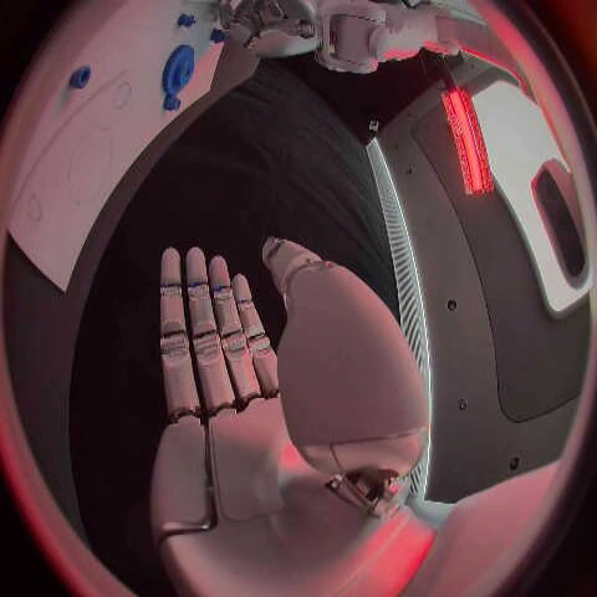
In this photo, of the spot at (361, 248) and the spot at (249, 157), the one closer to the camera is the spot at (249, 157).
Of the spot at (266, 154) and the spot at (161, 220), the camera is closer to the spot at (161, 220).
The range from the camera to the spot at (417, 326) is 1055 millimeters.
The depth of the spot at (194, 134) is 529 millimeters.
